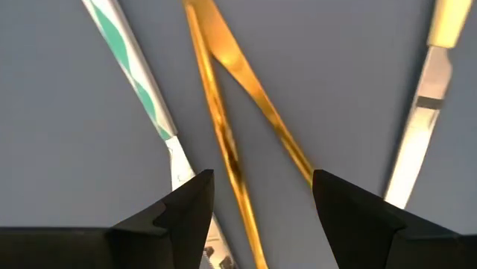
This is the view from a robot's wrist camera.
shift to point the gripper at the yellow-handled knife at (417, 128) = right: 80 mm, then up: 18 mm
TCP approach offset of the yellow-handled knife at (417, 128) = 19 mm
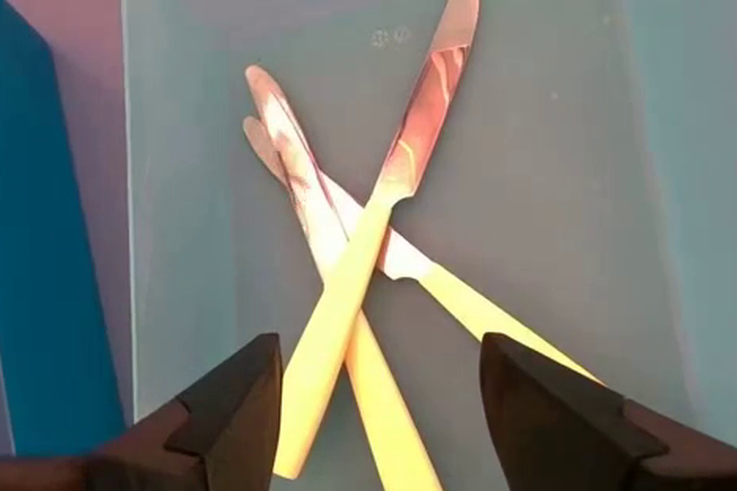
shift to point the gripper at the translucent teal tray at (646, 188) = right: 110 mm, then up: 21 mm
TCP approach offset of the translucent teal tray at (646, 188) = 98 mm
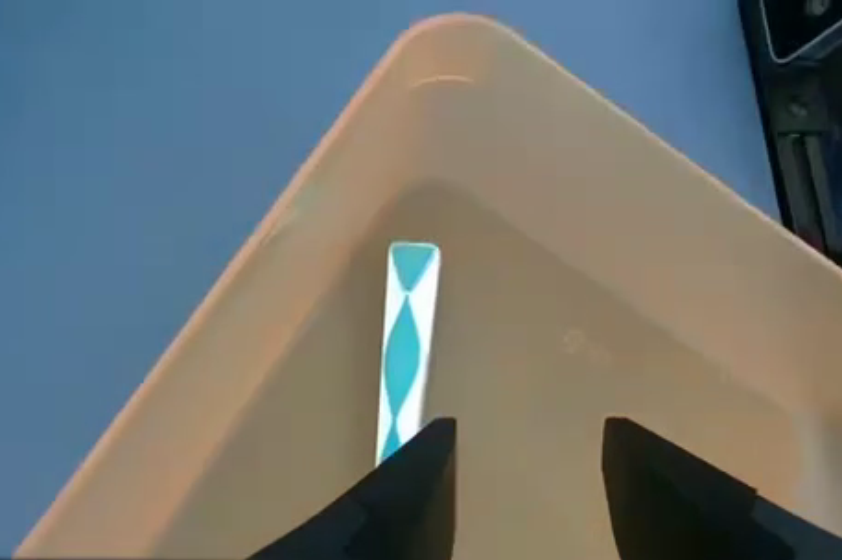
TCP approach offset of the pale utensil at (409, 350) = 60 mm
